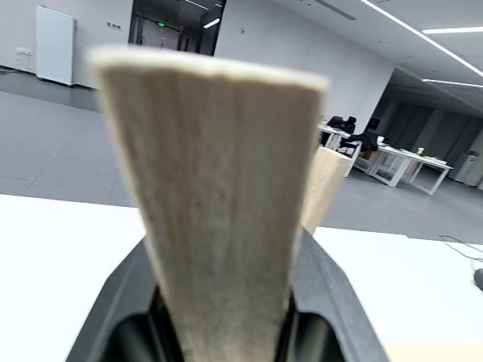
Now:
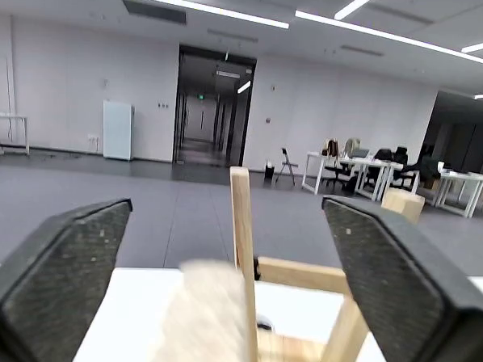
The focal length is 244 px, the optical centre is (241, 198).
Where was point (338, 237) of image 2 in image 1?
moved
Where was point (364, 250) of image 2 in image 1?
on the gripper
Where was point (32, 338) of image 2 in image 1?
on the gripper
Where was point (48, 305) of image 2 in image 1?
on the gripper
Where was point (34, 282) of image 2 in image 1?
on the gripper
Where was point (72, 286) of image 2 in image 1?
on the gripper
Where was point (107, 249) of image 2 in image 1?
on the gripper
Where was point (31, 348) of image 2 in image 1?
on the gripper
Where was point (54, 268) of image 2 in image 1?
on the gripper
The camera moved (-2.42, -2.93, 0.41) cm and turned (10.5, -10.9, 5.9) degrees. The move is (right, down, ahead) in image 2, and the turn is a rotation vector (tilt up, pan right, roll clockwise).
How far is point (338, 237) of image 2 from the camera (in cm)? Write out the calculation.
In image 1: it moved, so can't triangulate
Depth ≈ 8.8 cm
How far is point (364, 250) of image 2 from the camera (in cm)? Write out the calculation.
In image 1: it moves with the camera, so can't triangulate
Depth ≈ 7.3 cm
